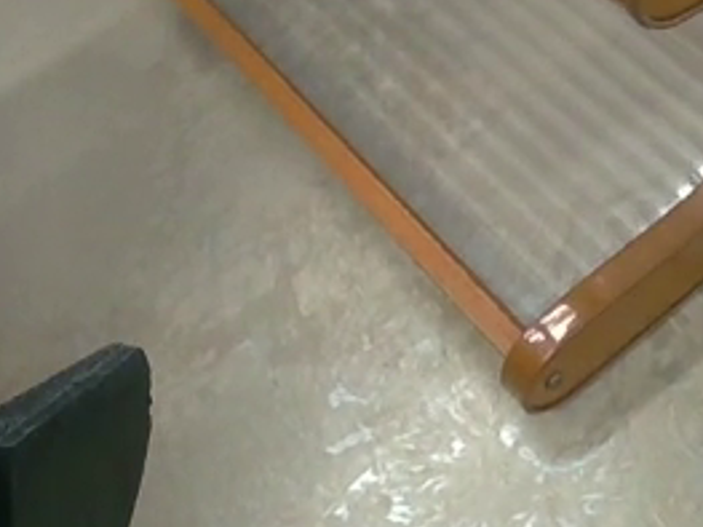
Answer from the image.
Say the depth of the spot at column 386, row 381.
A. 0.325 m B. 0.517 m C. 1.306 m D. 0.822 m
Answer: A
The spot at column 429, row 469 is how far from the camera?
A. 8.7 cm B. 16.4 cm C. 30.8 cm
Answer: C
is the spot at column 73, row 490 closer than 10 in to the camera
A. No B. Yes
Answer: B
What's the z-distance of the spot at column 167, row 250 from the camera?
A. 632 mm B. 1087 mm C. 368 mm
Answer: C
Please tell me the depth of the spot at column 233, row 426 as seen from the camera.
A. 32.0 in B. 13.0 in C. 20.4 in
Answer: B
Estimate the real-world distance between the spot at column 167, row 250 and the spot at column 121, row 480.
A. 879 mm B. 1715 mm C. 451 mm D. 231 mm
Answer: D
